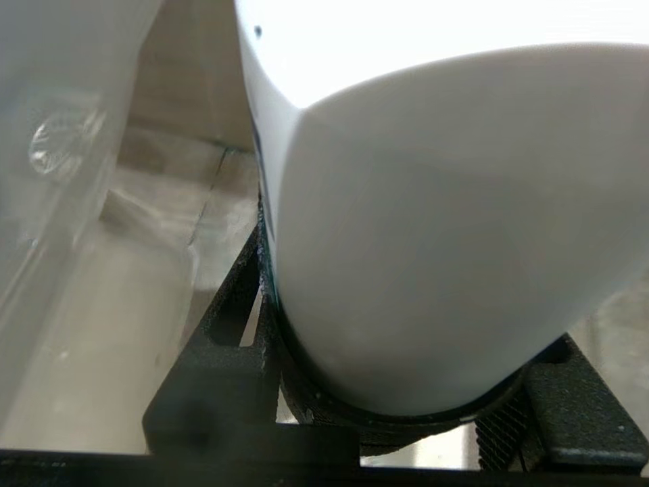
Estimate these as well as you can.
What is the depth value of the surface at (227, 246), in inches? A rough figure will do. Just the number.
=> 20
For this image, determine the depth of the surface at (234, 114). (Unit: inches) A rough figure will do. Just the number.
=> 20
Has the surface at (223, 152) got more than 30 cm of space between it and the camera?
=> yes
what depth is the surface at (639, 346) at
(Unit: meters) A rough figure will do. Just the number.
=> 0.50
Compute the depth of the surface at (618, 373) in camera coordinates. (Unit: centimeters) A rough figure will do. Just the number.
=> 48
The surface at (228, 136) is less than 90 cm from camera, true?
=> yes
